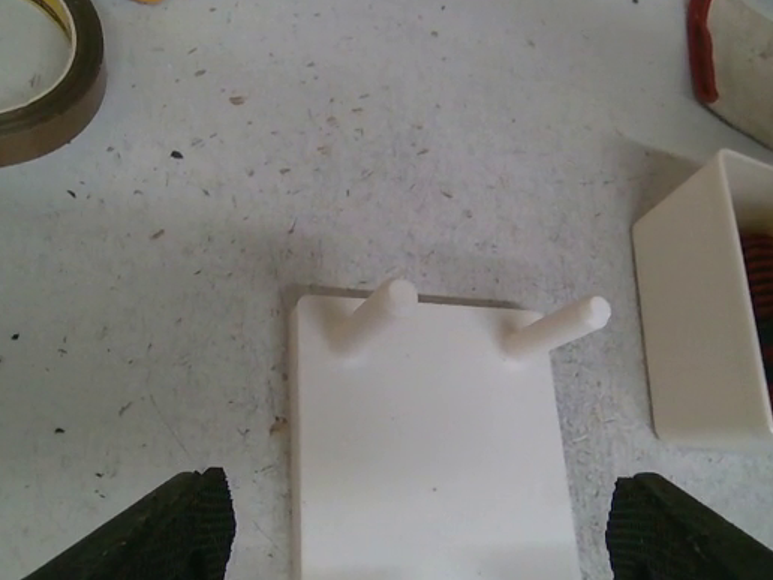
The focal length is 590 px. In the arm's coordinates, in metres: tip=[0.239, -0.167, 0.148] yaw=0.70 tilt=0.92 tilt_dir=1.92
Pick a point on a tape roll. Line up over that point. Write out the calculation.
Tape roll: at (18, 134)
Going straight down, the gripper lands at: (269, 530)
Gap right in the picture ≈ -0.108 m
Gap up in the picture ≈ 0.131 m
Picture right, in the arm's axes = (cos(yaw), sin(yaw)) = (cos(0.70), sin(0.70)) = (0.765, 0.644)
Picture up, in the arm's axes = (-sin(yaw), cos(yaw)) = (-0.644, 0.765)
Move = gap right · picture right + gap up · picture up = -0.108 · (0.765, 0.644) + 0.131 · (-0.644, 0.765) = (-0.167, 0.031) m
Target = tip + move = (0.239, -0.167) + (-0.167, 0.031) = (0.072, -0.136) m
Length of the move = √((-0.167)² + 0.031²) = 0.170 m
Lined up already (within 0.02 m)? 0.170 ≥ 0.02, so no
